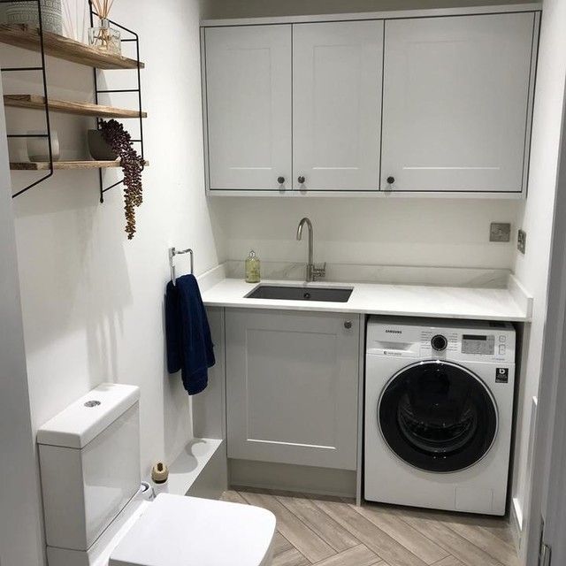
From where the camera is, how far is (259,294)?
3279 mm

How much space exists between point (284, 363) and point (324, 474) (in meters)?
0.60

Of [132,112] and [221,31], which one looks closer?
[132,112]

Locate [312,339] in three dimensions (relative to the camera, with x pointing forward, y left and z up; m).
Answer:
(2.80, -0.14, -0.26)

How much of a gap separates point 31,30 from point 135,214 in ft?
3.08

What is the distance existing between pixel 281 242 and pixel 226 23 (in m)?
1.16

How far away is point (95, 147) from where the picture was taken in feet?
6.25

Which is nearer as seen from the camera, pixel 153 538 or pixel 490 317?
pixel 153 538

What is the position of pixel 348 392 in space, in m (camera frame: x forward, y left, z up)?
(2.81, -0.30, -0.50)

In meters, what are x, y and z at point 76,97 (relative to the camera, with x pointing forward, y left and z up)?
(1.88, 0.64, 0.57)

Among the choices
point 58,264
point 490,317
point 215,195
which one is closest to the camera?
point 58,264

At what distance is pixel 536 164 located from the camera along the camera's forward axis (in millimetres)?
2594

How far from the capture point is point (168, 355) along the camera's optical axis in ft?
8.61

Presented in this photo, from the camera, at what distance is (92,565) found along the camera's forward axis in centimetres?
182

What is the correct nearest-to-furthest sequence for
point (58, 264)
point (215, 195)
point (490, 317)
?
point (58, 264) → point (490, 317) → point (215, 195)

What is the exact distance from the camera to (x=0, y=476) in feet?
2.42

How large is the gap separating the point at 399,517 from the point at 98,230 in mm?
1867

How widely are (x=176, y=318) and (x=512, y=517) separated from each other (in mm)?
1715

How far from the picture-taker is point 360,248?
3.33 meters

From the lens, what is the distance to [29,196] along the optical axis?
5.41ft

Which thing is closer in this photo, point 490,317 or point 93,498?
point 93,498

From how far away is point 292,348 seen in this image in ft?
9.29

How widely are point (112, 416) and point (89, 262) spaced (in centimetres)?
50
